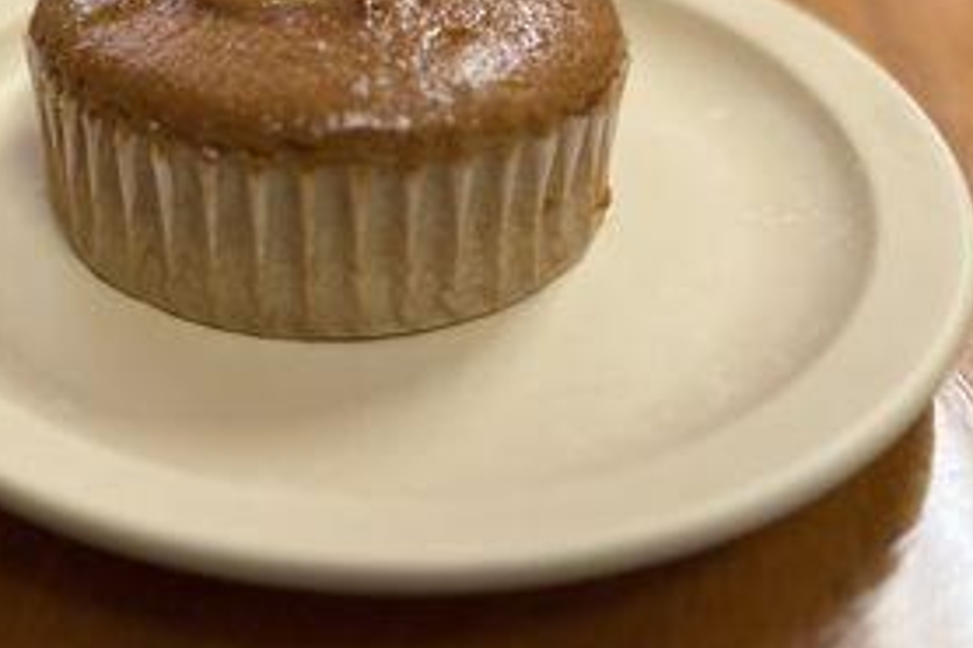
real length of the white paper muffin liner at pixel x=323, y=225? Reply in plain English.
It's about 8.1 centimeters long.
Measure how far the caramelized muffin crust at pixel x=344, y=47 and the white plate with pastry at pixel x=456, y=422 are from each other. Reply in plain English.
I get 5.8 centimeters.
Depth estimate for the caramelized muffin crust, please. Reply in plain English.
The camera is 37.3 centimeters from the caramelized muffin crust.
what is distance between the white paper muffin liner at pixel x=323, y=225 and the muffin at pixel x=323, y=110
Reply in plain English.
About 1.7 centimeters.
